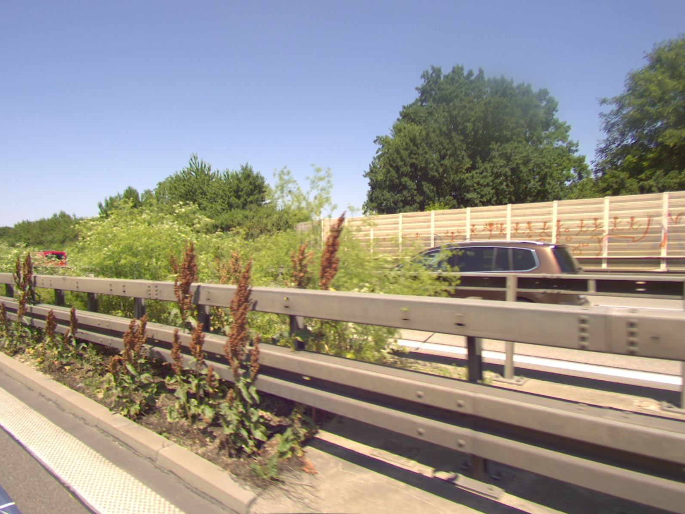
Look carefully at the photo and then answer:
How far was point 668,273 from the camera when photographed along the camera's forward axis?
378 centimetres

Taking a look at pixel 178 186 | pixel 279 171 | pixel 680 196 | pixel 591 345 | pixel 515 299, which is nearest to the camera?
pixel 591 345

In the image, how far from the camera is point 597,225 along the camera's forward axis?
19.8 meters

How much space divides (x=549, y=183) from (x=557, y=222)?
20684 millimetres

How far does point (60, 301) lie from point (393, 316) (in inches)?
282

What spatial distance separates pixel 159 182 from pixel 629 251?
240 ft

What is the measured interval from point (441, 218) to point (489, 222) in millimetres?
2550

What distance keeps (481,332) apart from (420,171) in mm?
36066

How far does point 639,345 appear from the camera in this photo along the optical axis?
75.7 inches

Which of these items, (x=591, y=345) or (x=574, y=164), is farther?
(x=574, y=164)

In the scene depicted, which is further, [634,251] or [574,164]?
[574,164]

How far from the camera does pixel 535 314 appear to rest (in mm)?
2125

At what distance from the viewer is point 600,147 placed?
28.9 meters

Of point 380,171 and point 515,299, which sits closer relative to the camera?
point 515,299

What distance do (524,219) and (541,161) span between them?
20702mm

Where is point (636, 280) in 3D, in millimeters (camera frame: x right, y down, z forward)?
(2608, 200, 4027)

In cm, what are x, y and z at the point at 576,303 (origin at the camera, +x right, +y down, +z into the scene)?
(111, 21, 213)

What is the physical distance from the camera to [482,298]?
8.27ft

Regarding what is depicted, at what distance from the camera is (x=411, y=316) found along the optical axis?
2.58 meters

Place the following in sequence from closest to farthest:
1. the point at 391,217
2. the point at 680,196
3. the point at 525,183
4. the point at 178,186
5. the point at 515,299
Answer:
the point at 515,299, the point at 680,196, the point at 391,217, the point at 525,183, the point at 178,186

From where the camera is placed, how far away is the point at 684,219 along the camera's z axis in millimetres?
17947

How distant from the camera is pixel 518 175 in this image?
4348 cm

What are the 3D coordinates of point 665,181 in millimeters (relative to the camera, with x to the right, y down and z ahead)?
(15653, -3590, 22078)
